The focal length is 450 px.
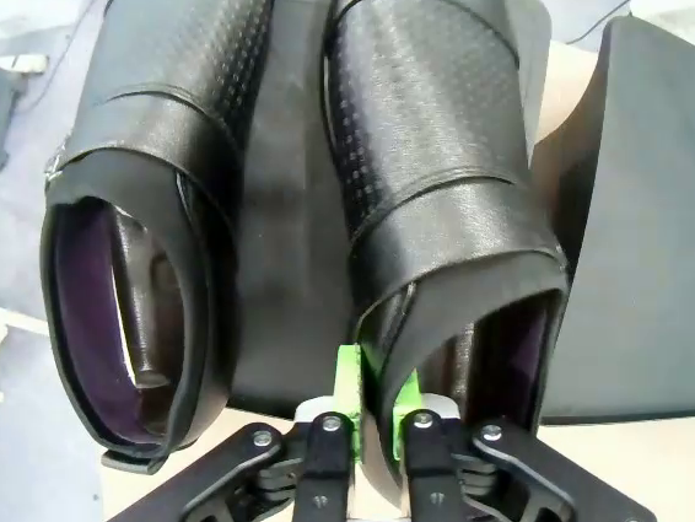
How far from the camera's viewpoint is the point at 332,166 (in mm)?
210

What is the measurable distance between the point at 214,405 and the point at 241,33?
15.1 centimetres

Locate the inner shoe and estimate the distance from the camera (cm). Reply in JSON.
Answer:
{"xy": [436, 138], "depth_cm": 12.2}

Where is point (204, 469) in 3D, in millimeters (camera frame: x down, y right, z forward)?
(48, -33, 91)

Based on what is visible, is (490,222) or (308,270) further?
(308,270)

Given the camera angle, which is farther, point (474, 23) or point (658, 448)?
point (658, 448)

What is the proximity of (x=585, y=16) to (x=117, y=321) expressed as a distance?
1703 mm

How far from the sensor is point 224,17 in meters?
0.154

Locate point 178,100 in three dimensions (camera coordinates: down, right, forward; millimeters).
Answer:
(-55, -58, 138)

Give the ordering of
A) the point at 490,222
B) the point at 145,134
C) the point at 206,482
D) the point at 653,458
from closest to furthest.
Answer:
the point at 206,482
the point at 490,222
the point at 145,134
the point at 653,458

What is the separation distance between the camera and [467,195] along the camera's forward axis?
113 millimetres

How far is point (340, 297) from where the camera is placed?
223 mm

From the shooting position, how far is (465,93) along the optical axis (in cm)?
12.9

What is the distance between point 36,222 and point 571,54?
1.431 m

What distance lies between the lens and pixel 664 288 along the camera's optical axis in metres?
0.229

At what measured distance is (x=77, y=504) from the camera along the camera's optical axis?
113.3 centimetres

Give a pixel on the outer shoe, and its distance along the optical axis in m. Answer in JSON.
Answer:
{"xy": [154, 198], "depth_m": 0.126}

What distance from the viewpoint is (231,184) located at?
0.159 meters

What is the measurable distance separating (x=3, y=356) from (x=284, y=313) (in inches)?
58.05
